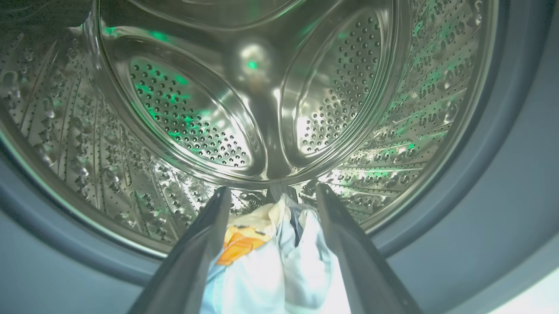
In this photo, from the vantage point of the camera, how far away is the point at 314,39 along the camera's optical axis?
1.008ft

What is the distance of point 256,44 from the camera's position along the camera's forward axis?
0.302 meters

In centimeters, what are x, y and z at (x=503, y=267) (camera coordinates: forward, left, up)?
(9.2, -10.4, -5.4)

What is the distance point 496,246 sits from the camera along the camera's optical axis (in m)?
0.096

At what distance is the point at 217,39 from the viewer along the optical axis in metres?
0.297

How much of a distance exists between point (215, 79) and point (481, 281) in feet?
1.137

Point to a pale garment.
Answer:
(270, 261)

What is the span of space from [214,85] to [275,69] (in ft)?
0.319

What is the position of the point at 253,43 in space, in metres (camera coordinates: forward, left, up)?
(0.302, 0.033, 0.152)

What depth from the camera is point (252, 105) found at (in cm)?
34.2

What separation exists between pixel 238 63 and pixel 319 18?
0.127m

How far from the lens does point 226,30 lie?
11.41 inches

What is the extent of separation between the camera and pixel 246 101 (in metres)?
0.339

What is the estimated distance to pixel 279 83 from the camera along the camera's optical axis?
33.2 centimetres
